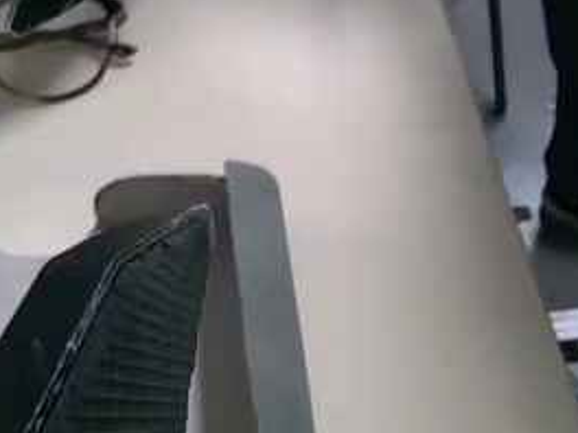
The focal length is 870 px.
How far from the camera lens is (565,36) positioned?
3.254ft

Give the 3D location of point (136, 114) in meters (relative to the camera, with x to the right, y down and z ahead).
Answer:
(-0.058, -0.040, 0.346)

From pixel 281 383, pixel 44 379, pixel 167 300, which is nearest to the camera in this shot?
pixel 44 379

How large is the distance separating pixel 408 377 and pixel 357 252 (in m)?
0.05

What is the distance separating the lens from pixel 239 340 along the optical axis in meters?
0.24

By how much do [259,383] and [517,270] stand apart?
0.329 feet

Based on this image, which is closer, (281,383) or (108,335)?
(108,335)

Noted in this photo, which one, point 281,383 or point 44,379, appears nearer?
point 44,379

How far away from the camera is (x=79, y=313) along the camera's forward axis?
74 mm

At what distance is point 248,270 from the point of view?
9.74 inches

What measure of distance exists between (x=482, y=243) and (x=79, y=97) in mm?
173

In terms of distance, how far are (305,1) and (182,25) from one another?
0.182 ft

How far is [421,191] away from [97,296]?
23.8 cm

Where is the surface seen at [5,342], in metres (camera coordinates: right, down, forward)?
(-0.022, 0.010, 0.073)

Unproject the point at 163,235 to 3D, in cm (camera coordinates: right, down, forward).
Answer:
(-1.3, 0.2, 9.3)

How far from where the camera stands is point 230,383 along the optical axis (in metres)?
0.25

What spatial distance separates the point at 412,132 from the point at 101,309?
0.26 m

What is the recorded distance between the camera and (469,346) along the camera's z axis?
260mm

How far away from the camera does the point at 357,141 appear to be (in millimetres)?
325

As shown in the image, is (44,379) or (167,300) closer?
(44,379)

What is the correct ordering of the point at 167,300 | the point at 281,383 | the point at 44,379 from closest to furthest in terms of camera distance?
1. the point at 44,379
2. the point at 167,300
3. the point at 281,383

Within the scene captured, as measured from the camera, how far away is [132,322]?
82 millimetres

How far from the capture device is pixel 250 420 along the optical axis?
22.1cm
